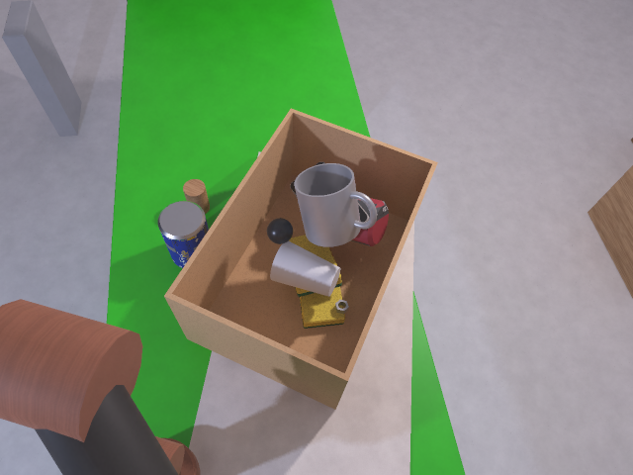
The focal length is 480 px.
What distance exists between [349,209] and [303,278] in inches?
4.99

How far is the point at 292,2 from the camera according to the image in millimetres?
1243

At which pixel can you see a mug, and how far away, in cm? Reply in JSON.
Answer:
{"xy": [331, 210], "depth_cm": 66.6}

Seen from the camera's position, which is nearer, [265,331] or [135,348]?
[135,348]

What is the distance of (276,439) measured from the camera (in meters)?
0.71

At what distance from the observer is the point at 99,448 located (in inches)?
12.22

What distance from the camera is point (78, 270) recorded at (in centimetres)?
177.4

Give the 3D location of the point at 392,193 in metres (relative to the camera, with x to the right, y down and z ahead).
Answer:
(0.136, -0.079, 0.868)

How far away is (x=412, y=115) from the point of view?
227.1 centimetres

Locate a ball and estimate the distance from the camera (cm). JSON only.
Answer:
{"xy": [279, 231], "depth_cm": 71.1}

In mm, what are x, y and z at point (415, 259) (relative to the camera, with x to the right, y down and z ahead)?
(386, 86, 1874)

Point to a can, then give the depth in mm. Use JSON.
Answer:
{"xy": [182, 230], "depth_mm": 753}

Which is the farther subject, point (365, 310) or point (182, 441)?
point (365, 310)

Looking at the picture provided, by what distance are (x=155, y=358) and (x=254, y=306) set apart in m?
0.17

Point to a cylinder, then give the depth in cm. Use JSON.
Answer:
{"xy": [197, 193], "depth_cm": 84.7}

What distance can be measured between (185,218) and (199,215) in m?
0.02

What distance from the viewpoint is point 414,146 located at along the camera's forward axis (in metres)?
2.17

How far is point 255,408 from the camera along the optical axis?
2.384ft

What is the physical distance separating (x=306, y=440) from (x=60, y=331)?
1.584ft

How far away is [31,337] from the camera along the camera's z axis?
0.31 m

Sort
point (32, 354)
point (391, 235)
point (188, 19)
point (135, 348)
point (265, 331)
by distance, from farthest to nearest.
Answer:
point (188, 19), point (391, 235), point (265, 331), point (135, 348), point (32, 354)
